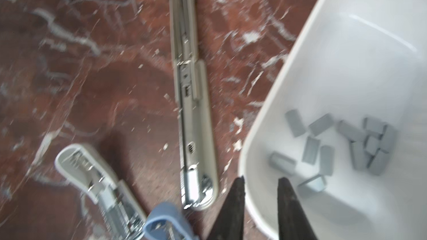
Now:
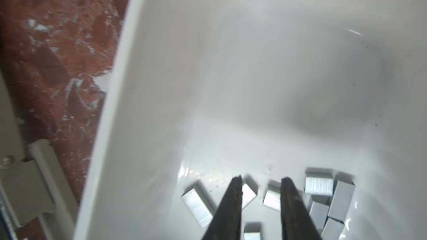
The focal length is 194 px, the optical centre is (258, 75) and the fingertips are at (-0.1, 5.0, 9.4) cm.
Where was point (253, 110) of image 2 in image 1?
[336, 74]
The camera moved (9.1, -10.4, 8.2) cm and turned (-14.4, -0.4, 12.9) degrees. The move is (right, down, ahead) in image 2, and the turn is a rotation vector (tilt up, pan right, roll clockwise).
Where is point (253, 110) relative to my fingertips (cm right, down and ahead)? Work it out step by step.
In image 1: (336, 74)
Lens distortion: small
Without the rotation = (336, 74) rotated by (14.4, 0.4, -12.9) degrees = (333, 6)
Disparity in y = 6 - 110 = -104 px
Pixels from centre = 6 - 75 = -69 px
Depth = (focal length · move down - pixels from centre · move ahead) / disparity = (194 · (-10.4) - (-69) · 8.2) / (-104) = (-2017.6 - (-565.8)) / (-104) = -1451.8 / (-104) = 14.0 cm
Right of the camera ≈ -0.4 cm
Down from the camera ≈ 2.3 cm
Offset = (right, down, depth) - fingertips = (-0.4, 2.3, 14.0) - (-0.1, 5.0, 9.4) = (-0.3, -2.7, 4.6) cm
Between the fingers? no
